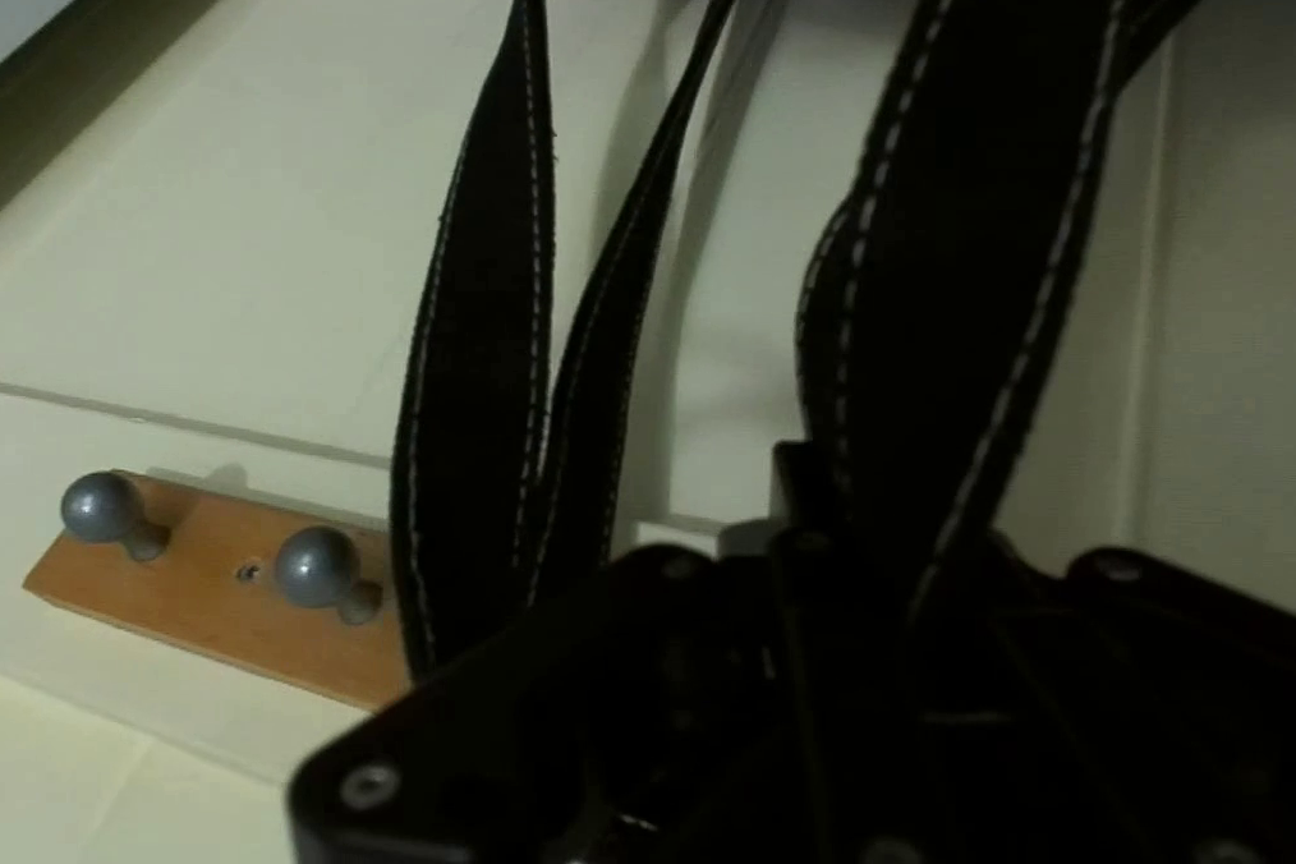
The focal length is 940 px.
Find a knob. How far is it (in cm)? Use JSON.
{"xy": [101, 508], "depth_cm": 24.8}
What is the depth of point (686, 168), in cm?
36.1
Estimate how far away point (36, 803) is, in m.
0.27
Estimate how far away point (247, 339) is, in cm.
37.7
